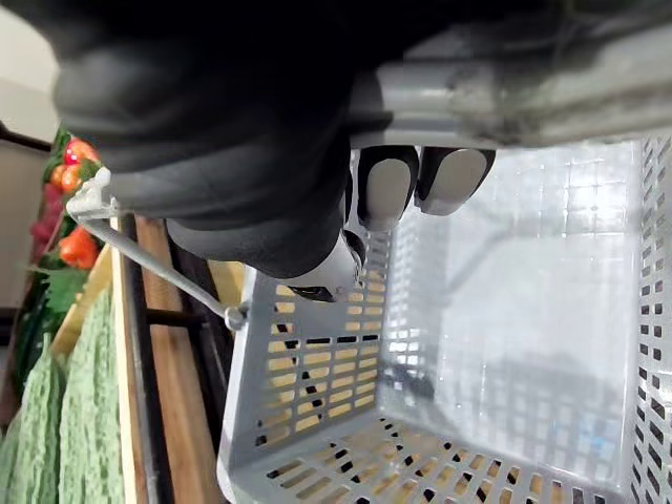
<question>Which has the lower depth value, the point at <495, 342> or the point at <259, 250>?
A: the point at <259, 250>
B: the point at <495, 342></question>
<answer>A</answer>
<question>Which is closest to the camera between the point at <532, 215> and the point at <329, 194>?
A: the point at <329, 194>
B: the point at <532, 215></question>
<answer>A</answer>
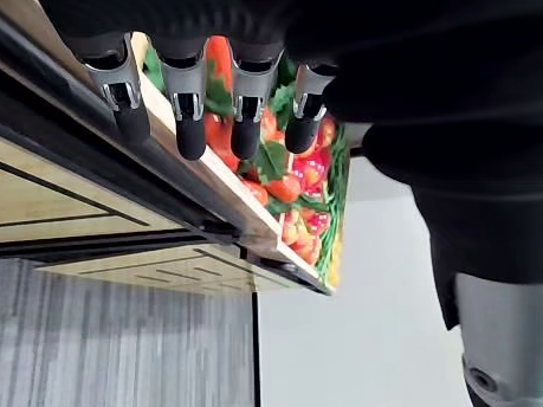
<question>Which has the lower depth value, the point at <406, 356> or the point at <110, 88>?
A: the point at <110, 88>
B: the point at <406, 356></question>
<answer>A</answer>
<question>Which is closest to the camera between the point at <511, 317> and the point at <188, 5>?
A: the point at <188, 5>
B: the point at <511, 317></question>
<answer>A</answer>
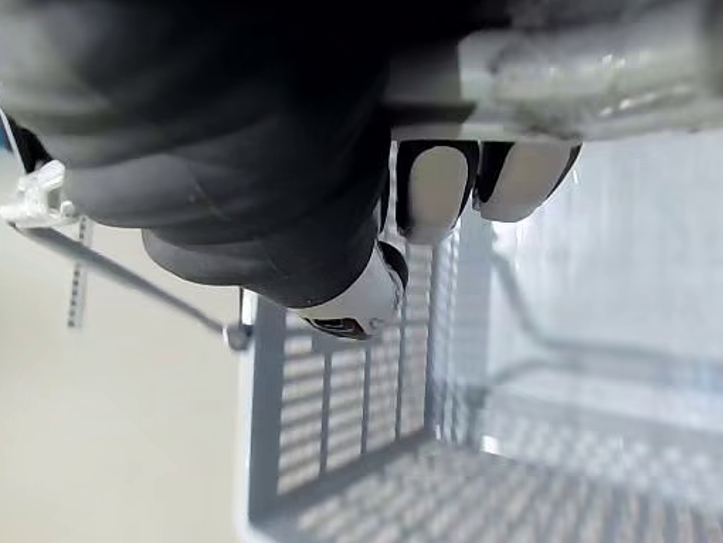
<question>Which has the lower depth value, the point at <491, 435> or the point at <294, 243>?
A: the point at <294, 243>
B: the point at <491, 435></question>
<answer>A</answer>
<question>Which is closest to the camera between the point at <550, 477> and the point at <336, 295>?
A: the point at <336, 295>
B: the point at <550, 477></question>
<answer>A</answer>
